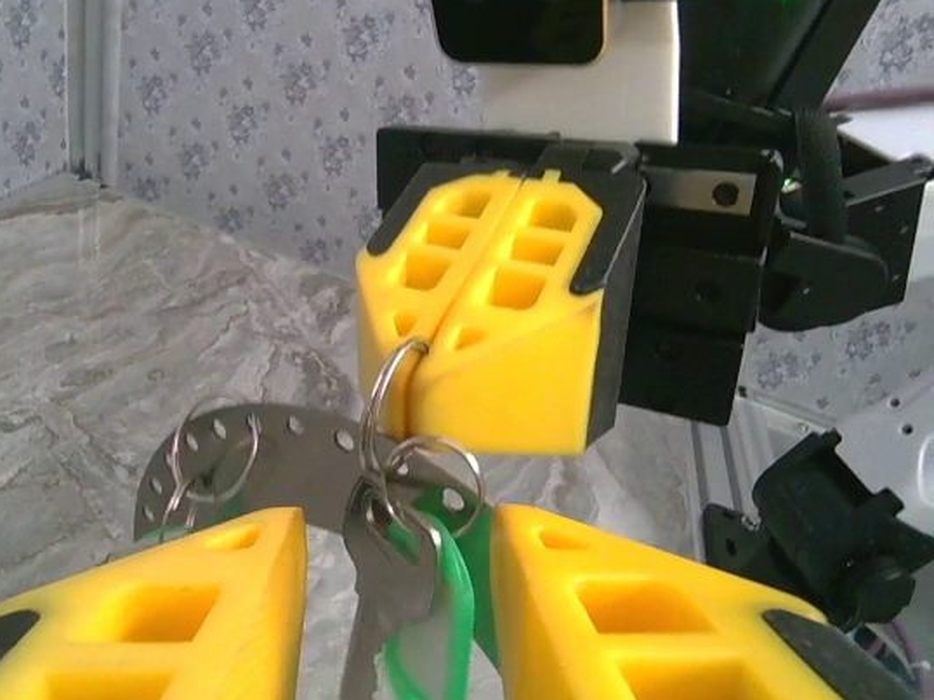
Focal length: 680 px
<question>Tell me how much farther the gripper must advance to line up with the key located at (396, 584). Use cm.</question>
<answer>About 1.9 centimetres.</answer>
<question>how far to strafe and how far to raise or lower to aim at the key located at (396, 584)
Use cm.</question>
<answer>0.0 centimetres right and 2.9 centimetres down, then it's aligned.</answer>
